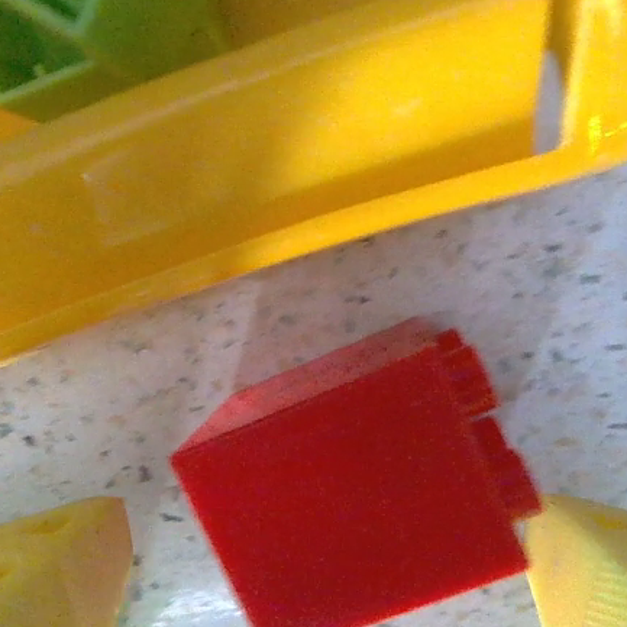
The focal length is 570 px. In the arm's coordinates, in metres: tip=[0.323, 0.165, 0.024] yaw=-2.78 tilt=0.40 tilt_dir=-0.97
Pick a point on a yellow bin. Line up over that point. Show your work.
Yellow bin: at (368, 107)
Going straight down, the gripper lands at: (326, 527)
Offset right in the picture ≈ 0.008 m
Offset up in the picture ≈ 0.059 m
Picture right, in the arm's axes = (cos(yaw), sin(yaw)) = (cos(-2.78), sin(-2.78)) = (-0.935, -0.354)
Picture up, in the arm's axes = (-sin(yaw), cos(yaw)) = (0.354, -0.935)
Move = offset right × picture right + offset up × picture up = 0.008 × (-0.935, -0.354) + 0.059 × (0.354, -0.935) = (0.013, -0.058) m
Target = tip + move = (0.323, 0.165) + (0.013, -0.058) = (0.336, 0.107) m
Distance to move = √(0.013² + (-0.058)²) = 0.059 m
Lined up before the move (within 0.02 m)? 0.059 ≥ 0.02, so no
